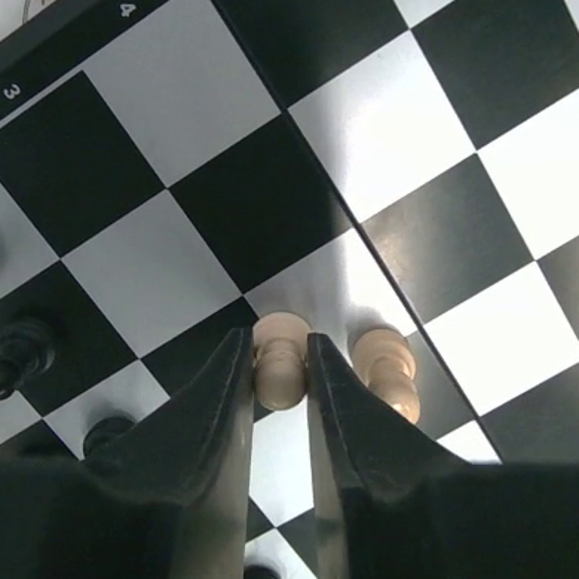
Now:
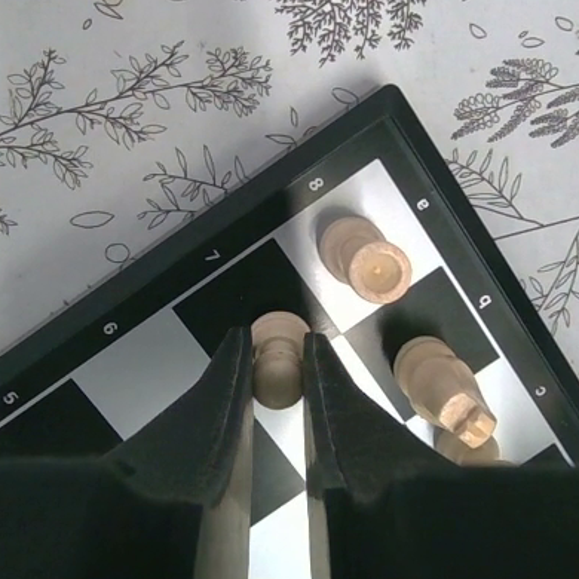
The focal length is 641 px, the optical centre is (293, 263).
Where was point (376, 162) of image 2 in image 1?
out of view
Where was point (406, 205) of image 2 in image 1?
out of view
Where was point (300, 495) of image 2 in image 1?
out of view
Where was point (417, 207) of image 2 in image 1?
out of view
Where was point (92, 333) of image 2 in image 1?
out of view
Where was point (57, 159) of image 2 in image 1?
out of view
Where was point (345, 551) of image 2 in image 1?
on the gripper
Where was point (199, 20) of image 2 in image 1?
out of view
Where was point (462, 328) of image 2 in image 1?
out of view
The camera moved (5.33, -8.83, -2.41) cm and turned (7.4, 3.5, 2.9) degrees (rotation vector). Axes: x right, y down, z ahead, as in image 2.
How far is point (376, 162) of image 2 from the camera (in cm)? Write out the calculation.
Same point in image 1: out of view, so can't triangulate
Estimated depth ≈ 16.1 cm
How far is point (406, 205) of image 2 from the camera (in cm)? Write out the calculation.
Same point in image 1: out of view, so can't triangulate
Estimated depth ≈ 16.3 cm
